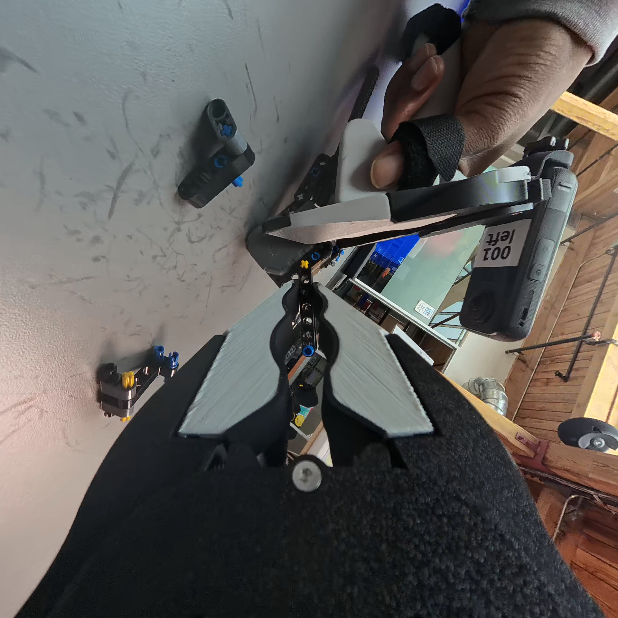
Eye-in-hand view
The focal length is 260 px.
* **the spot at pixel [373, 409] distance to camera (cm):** 6.9
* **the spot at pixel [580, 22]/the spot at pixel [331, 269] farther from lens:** spot at pixel [331, 269]
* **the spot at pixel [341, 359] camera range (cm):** 8.5
